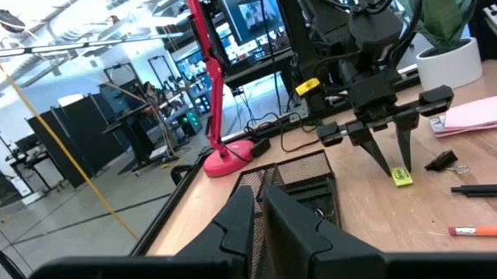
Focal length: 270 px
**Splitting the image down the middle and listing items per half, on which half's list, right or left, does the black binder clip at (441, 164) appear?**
right

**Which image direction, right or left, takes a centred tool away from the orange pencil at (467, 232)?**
left

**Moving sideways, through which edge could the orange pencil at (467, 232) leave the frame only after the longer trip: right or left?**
left

